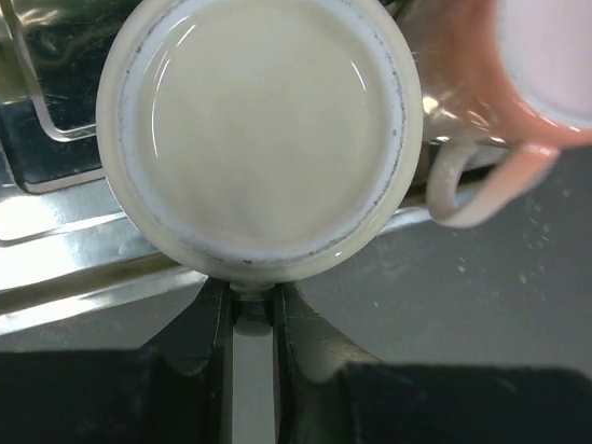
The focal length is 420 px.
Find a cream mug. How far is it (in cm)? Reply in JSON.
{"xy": [260, 103], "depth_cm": 9.8}
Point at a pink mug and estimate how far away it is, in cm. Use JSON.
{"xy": [497, 33], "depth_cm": 13.1}
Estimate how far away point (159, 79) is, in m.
0.097
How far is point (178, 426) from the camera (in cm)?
5.4
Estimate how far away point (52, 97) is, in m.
0.202
